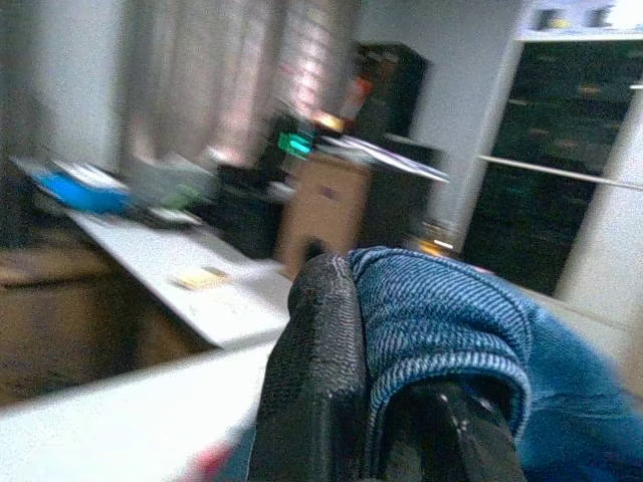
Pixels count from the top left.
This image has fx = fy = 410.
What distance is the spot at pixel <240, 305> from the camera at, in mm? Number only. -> 873
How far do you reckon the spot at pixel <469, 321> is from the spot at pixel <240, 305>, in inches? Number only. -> 33.2
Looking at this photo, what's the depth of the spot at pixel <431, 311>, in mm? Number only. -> 65
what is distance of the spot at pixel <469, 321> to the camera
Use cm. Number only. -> 6.4
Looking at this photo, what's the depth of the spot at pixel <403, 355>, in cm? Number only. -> 6.1
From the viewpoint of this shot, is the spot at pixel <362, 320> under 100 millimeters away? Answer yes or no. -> yes
